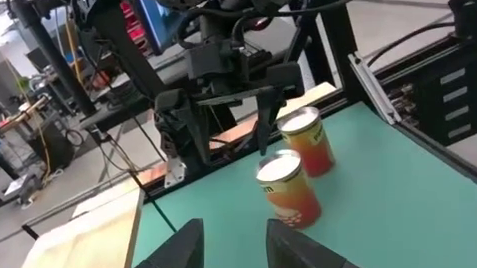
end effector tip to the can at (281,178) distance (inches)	12.9
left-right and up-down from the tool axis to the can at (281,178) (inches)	right by 3.5, then down by 3.7
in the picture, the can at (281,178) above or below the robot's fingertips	above
